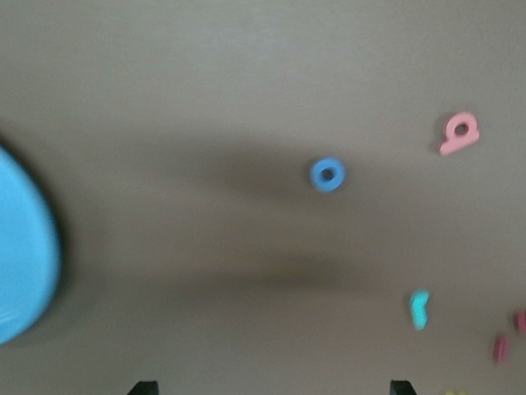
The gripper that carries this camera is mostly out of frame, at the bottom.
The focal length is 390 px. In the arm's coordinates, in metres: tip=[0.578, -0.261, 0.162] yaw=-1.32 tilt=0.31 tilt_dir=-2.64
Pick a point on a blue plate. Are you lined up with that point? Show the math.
Blue plate: at (17, 256)
Where the gripper would land: (270, 238)
Error right in the image ≈ -0.194 m
Error up in the image ≈ -0.001 m
Image right, in the arm's axes = (cos(yaw), sin(yaw)) = (cos(-1.32), sin(-1.32)) = (0.248, -0.969)
Image up, in the arm's axes = (-sin(yaw), cos(yaw)) = (0.969, 0.248)
Move = error right × image right + error up × image up = -0.194 × (0.248, -0.969) + (-0.001) × (0.969, 0.248) = (-0.049, 0.188) m
Goal = tip + move = (0.578, -0.261) + (-0.049, 0.188) = (0.529, -0.073) m
Length of the move = √((-0.049)² + 0.188²) = 0.194 m
Lined up (within 0.02 m)? 0.194 ≥ 0.02, so no
